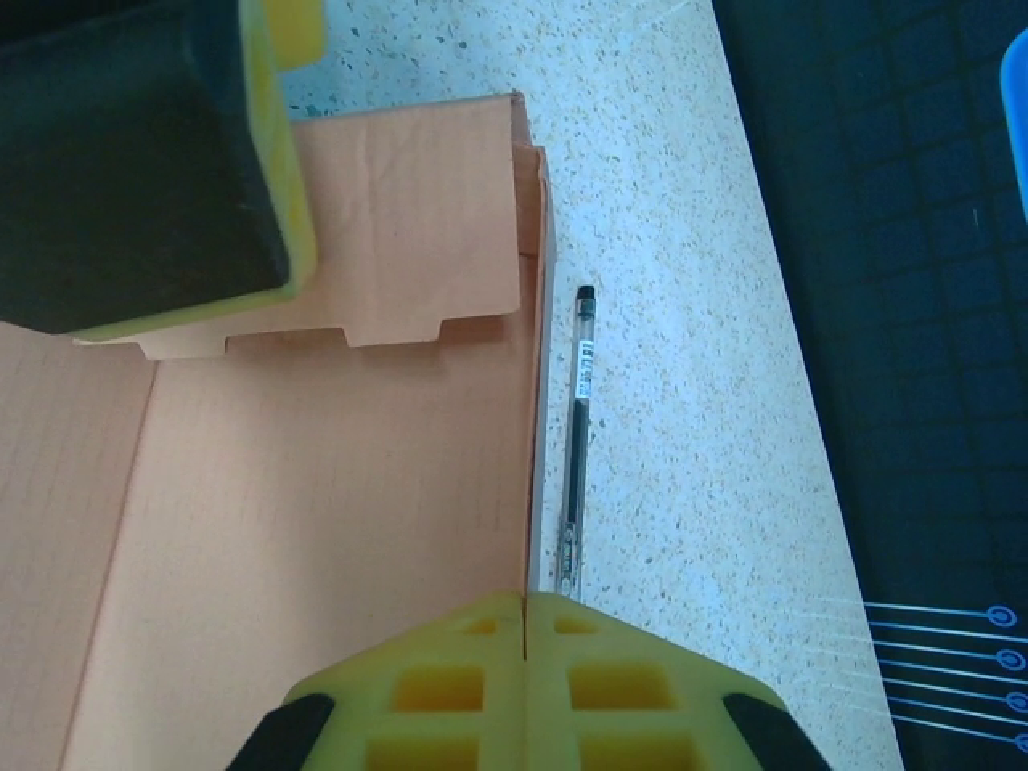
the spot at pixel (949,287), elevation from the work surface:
10 cm.
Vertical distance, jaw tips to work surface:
11 cm.
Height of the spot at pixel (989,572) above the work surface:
8 cm.
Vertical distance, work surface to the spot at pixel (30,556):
2 cm.
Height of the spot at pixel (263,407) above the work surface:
4 cm.
